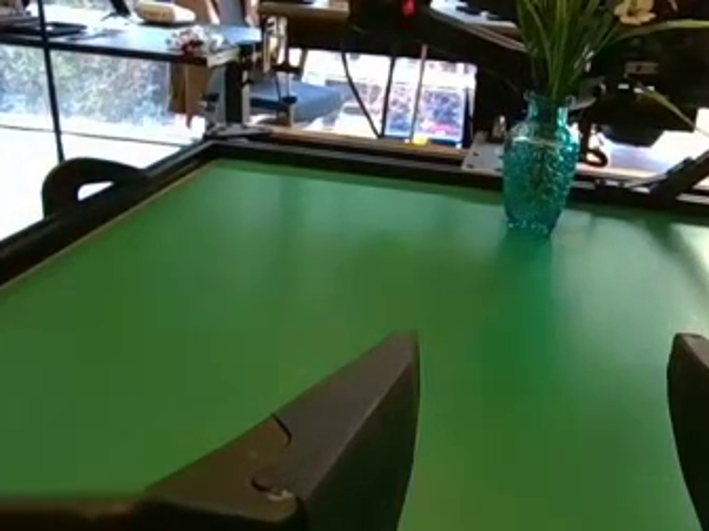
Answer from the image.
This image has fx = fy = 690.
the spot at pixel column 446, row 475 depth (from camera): 335 mm
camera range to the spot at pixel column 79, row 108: 3273 mm
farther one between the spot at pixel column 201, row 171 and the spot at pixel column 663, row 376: the spot at pixel column 201, row 171
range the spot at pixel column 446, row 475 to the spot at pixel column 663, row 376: 175 mm
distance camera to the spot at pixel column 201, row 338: 450 mm
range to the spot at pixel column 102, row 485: 333 mm
